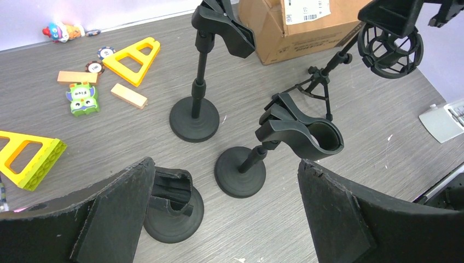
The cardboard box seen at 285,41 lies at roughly 54.3 centimeters from the camera.
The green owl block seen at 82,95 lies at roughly 48.4 centimeters from the camera.
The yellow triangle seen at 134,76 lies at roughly 52.7 centimeters from the camera.
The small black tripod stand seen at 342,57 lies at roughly 47.1 centimeters from the camera.
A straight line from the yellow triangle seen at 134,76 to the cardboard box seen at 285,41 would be 35.3 centimeters long.
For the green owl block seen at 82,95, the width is 5.1 centimeters.
